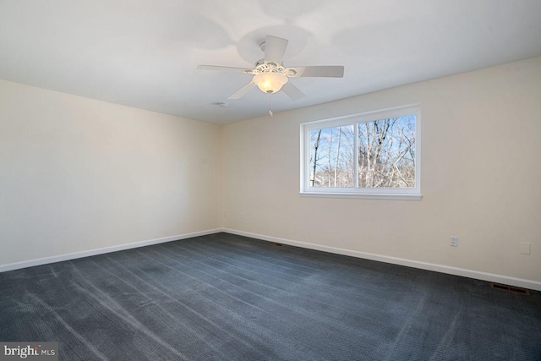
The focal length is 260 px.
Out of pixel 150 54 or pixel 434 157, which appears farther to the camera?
pixel 434 157

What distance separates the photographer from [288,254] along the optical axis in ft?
12.9

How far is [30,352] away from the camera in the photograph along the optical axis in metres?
1.68

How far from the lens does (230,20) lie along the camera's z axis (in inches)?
77.7

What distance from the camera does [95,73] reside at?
2.95m

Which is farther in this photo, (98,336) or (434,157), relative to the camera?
(434,157)

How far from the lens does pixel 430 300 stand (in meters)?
2.36

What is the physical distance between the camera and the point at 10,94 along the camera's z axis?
126 inches

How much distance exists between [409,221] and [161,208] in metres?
4.05

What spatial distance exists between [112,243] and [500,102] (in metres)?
5.48

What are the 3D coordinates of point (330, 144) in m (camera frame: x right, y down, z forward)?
(0.99, -0.60, 4.25)

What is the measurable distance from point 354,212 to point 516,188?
5.80 feet

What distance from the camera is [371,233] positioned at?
11.8 ft

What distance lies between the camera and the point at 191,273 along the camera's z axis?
310 cm

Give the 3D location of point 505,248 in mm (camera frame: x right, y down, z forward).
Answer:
(2499, 718, 2715)

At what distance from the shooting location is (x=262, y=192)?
4.95m

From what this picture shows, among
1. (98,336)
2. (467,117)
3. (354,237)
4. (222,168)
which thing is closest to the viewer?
(98,336)

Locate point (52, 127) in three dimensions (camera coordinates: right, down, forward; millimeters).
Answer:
(-3005, -735, 3531)

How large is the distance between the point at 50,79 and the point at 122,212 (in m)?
2.09

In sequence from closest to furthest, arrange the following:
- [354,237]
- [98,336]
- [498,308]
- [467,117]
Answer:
[98,336] < [498,308] < [467,117] < [354,237]

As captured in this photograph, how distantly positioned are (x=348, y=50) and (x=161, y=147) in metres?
3.62

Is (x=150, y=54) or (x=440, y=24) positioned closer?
(x=440, y=24)

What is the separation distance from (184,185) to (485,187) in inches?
183
